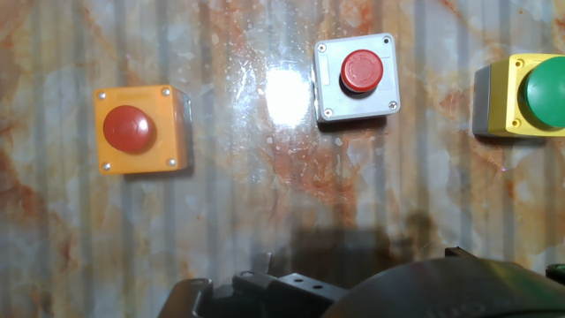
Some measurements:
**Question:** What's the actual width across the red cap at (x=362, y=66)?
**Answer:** 1.3 inches

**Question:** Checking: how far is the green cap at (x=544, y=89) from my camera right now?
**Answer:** 13.4 inches

